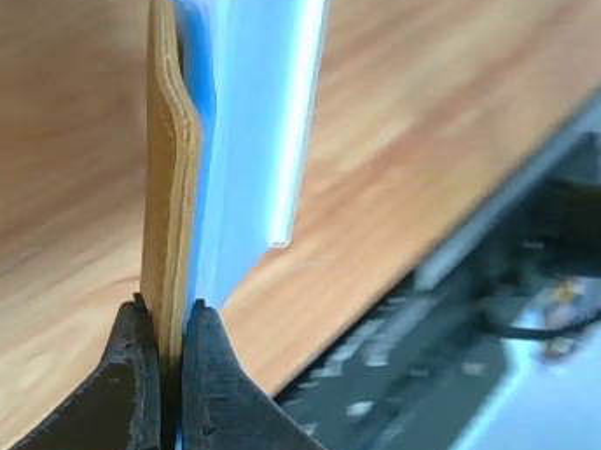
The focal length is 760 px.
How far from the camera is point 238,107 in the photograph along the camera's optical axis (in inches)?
5.91

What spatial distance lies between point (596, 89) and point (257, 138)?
519 mm

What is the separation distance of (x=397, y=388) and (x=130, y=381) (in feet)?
1.124

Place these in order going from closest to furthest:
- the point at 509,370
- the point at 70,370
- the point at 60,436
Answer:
the point at 60,436
the point at 70,370
the point at 509,370

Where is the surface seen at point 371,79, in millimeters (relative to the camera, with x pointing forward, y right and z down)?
(385, 33, -72)

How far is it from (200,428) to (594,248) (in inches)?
18.40

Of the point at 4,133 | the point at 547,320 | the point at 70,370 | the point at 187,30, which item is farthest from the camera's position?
the point at 547,320

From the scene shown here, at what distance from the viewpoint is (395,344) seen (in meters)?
0.422

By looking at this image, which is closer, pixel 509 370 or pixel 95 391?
pixel 95 391

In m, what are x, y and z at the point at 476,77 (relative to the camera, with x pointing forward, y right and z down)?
(0.467, 0.101, -0.087)

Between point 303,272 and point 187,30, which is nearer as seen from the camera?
point 187,30

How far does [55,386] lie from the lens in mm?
253

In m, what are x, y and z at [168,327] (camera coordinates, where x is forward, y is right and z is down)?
(0.116, -0.021, 0.016)

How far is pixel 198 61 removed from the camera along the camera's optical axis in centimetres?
12.9

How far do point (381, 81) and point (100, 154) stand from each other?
178mm

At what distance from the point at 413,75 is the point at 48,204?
233 millimetres

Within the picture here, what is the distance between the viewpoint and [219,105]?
0.136 m

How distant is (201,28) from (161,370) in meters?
0.061

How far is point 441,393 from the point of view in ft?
1.502

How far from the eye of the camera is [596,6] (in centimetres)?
60.1

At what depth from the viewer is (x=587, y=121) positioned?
603 mm

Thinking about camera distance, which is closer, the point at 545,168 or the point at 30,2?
the point at 30,2

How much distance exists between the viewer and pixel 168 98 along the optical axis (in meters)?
0.119
